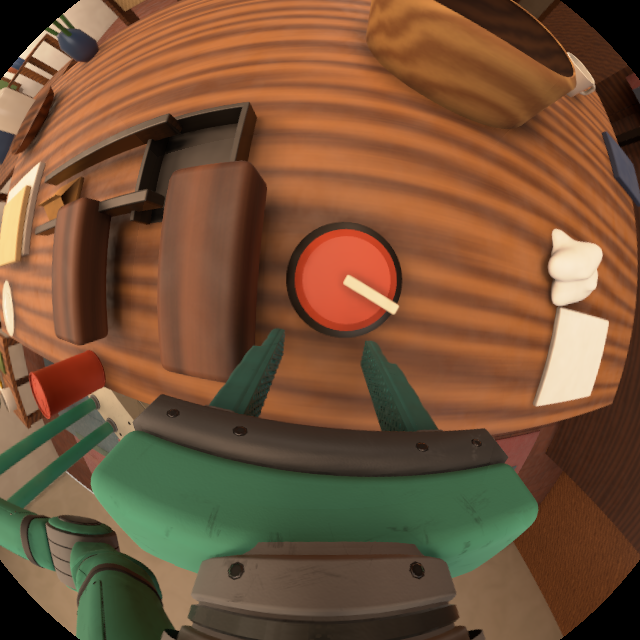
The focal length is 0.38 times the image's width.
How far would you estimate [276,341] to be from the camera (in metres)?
0.173

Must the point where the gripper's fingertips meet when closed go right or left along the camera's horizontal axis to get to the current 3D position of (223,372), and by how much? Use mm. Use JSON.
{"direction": "left", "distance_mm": 78}

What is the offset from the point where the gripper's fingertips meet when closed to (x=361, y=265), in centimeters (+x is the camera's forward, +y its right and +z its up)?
(0.4, 3.4, 7.3)

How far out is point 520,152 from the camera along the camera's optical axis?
20.2 cm

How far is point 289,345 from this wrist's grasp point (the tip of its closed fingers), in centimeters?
6.6

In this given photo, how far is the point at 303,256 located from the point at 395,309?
0.096m

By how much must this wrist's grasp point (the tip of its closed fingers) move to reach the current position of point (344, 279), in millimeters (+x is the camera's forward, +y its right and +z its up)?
(6, 19, 60)

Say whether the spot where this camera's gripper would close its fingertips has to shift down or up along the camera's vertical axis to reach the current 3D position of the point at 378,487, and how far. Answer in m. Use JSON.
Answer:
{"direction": "down", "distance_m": 0.019}

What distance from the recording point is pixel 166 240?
0.158 m

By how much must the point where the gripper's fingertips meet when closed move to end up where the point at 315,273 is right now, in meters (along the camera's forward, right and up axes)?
(0.006, -0.007, 0.066)

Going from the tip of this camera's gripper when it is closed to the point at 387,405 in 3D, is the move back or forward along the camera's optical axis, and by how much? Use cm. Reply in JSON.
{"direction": "back", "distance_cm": 8.6}

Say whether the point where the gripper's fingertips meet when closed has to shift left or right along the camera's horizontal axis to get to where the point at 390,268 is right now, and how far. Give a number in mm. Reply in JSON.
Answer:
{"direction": "right", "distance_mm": 62}

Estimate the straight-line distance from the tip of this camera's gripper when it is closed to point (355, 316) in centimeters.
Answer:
4.2

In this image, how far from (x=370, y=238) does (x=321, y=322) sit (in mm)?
91

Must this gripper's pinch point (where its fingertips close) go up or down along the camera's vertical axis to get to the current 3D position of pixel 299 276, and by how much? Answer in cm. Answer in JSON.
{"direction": "up", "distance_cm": 6.4}

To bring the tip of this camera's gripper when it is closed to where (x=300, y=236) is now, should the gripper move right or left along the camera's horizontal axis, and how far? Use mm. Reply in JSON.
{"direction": "left", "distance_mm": 24}

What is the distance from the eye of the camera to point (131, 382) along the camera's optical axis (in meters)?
0.284

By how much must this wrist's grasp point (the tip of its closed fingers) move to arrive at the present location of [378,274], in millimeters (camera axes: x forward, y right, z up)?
(4, 50, 65)

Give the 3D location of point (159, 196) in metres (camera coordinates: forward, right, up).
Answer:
(0.201, -0.178, 0.137)

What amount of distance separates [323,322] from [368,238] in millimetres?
89
